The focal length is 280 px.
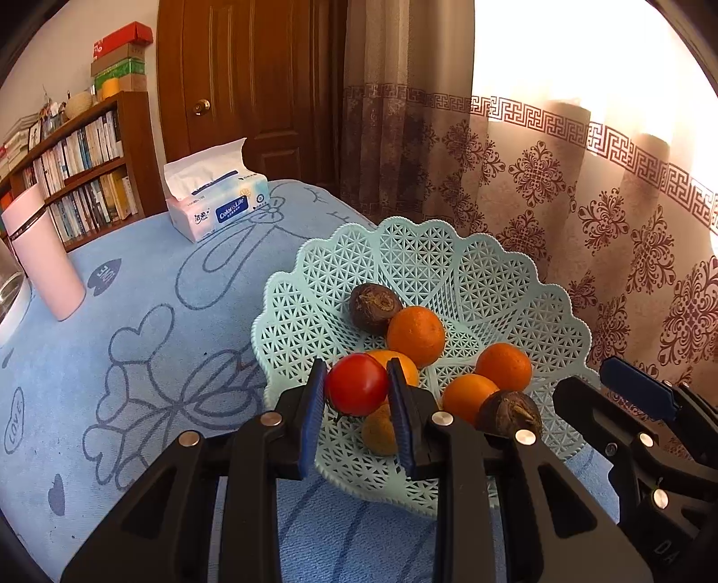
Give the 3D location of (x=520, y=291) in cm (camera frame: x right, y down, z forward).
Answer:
(13.3, -0.3, 19.6)

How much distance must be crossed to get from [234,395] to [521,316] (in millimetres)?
218

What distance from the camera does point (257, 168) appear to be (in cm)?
105.4

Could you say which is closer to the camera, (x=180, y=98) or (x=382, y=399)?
(x=382, y=399)

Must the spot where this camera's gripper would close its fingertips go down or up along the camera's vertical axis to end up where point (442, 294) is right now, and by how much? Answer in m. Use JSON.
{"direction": "up", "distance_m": 0.036}

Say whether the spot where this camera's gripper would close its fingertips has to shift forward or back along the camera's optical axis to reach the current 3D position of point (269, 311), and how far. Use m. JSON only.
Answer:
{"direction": "forward", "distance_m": 0.020}

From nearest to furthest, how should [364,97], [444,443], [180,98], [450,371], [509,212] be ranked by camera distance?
[444,443]
[450,371]
[509,212]
[364,97]
[180,98]

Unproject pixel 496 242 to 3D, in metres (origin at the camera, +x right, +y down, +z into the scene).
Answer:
(0.118, -0.045, 0.208)

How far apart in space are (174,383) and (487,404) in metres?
0.197

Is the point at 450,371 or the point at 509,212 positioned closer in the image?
the point at 450,371

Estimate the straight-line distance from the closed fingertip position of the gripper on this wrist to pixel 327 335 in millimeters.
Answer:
58

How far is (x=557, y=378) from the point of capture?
0.140m

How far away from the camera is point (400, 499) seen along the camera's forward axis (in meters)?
0.084

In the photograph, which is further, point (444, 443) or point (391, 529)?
point (391, 529)

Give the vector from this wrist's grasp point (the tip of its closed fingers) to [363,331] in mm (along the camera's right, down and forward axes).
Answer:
(6, -8, 73)

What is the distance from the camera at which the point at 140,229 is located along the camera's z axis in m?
0.327

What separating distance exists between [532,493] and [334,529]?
10.9 centimetres

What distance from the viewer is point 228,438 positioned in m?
0.072

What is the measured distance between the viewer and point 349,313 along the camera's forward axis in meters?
0.196

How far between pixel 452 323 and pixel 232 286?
0.194m

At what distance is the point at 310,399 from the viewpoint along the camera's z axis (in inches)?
3.50

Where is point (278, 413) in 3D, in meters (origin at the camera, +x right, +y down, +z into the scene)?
(-0.024, 0.037, 0.080)

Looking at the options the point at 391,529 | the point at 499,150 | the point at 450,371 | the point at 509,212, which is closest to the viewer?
the point at 391,529

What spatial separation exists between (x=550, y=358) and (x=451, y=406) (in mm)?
89

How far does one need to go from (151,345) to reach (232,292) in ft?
0.292

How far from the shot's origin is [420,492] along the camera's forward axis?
0.094 metres

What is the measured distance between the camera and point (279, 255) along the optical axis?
0.271m
